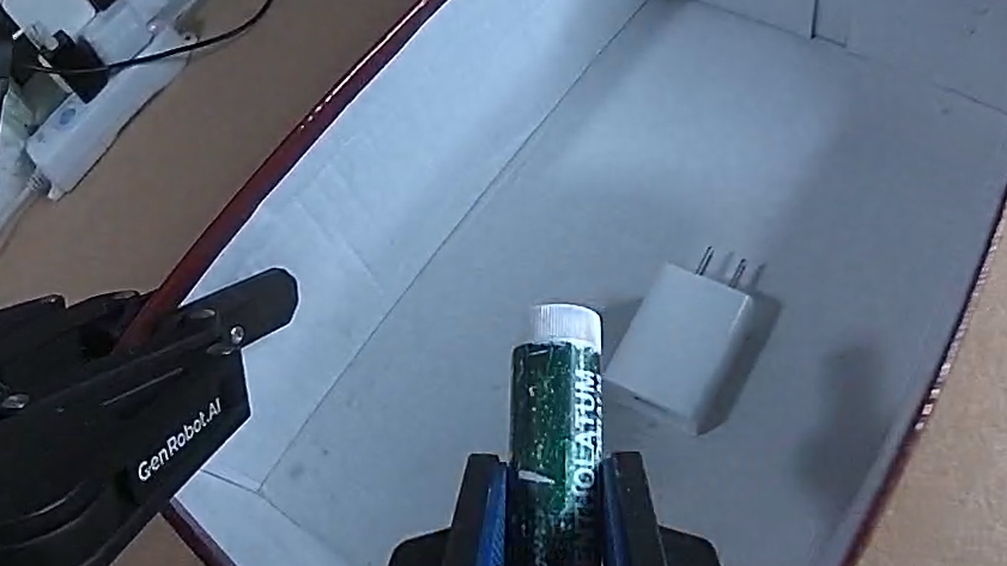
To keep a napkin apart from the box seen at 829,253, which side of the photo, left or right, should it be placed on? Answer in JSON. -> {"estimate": "left"}
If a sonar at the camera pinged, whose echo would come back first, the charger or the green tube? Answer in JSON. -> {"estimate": "the green tube"}
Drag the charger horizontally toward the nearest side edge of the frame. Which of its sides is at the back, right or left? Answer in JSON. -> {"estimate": "left"}
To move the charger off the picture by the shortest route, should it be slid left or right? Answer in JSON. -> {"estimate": "right"}
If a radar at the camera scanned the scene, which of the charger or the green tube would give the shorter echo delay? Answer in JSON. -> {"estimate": "the green tube"}
